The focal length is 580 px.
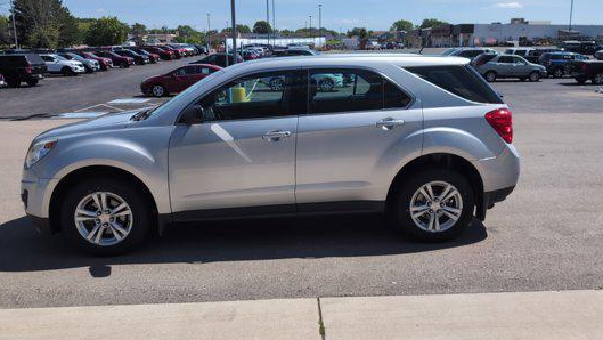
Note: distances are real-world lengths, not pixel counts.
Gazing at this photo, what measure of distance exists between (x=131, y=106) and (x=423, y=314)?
18.8 metres

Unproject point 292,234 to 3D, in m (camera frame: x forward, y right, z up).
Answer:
(5.83, -0.09, -0.65)

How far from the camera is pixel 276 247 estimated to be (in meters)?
5.46

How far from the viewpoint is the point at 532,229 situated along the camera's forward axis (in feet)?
19.1

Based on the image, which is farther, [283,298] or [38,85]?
[38,85]

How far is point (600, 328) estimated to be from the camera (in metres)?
3.68

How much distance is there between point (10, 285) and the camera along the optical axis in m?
4.70

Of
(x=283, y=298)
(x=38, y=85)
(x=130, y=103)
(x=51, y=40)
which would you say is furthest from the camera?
(x=51, y=40)

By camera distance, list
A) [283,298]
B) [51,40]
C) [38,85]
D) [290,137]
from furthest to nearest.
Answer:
[51,40] → [38,85] → [290,137] → [283,298]

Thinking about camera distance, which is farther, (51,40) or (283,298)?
(51,40)

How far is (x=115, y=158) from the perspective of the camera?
198 inches

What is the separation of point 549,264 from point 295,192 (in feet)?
7.45

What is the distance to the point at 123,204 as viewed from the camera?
517 cm

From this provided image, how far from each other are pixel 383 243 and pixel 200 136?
1981mm

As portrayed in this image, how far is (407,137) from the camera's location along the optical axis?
519cm

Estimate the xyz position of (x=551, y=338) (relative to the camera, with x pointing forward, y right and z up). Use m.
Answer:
(3.57, 1.55, -1.04)

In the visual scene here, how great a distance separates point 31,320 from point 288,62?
3.01 metres

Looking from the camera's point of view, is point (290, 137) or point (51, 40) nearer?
point (290, 137)

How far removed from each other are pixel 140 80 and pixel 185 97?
30625mm

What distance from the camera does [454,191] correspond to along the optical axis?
531 cm

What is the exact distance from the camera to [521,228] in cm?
587

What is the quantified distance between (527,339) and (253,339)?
5.57ft

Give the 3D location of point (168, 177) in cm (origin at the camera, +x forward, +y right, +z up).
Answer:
(511, -117, -6)
